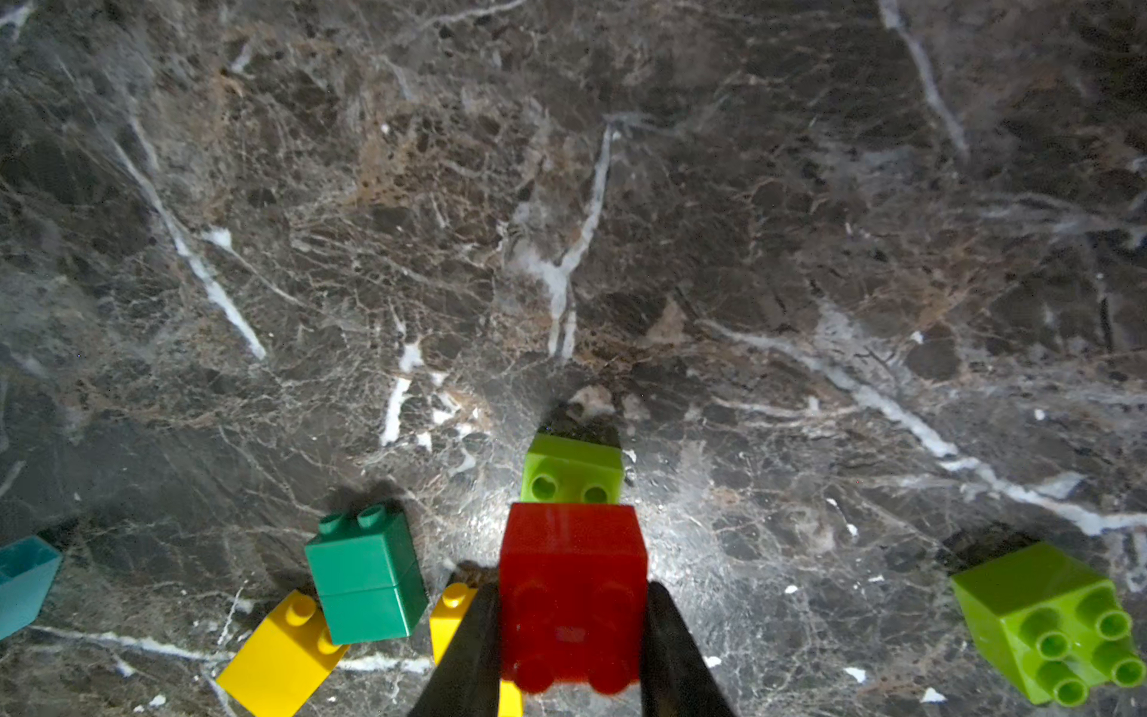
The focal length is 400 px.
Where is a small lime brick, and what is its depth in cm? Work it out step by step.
Location: (571, 472)
Edge pixels: (524, 466), (623, 480)
Apparent size = √((623 − 524)² + (480 − 466)²) = 100 px
True size ≈ 3.2 cm
Distance = focal length × true size ÷ apparent size = 400 × 3.2 ÷ 100 = 12.8 cm
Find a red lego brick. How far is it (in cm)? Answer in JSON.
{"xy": [571, 559], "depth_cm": 8.5}
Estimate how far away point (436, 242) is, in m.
0.139
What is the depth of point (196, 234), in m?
0.146
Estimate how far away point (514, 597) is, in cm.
8.5
